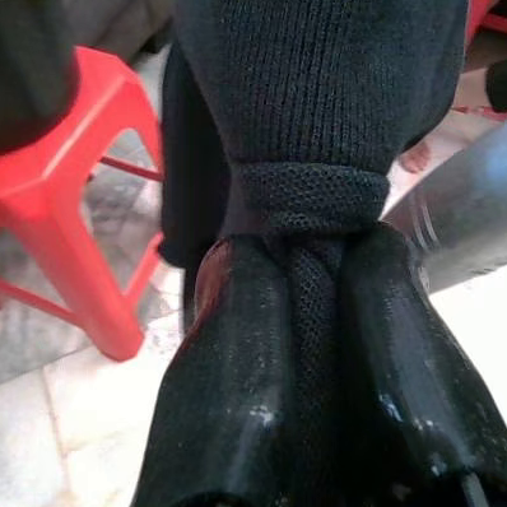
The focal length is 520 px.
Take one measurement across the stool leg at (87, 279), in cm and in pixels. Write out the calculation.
Actual span ≈ 7.7 cm
Edge pixels: (62, 298), (107, 266)
Span in pixels = sqrt((107 - 62)^2 + (298 - 266)^2) = 55 px
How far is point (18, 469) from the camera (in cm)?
80.4
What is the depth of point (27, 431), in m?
0.83
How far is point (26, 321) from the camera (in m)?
0.92
